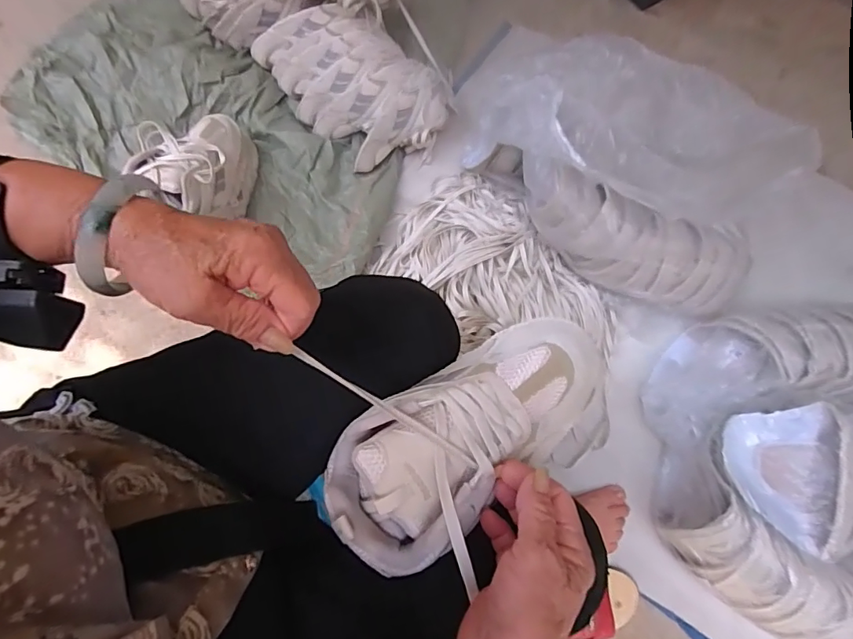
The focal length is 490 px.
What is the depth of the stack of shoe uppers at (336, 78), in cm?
84.7
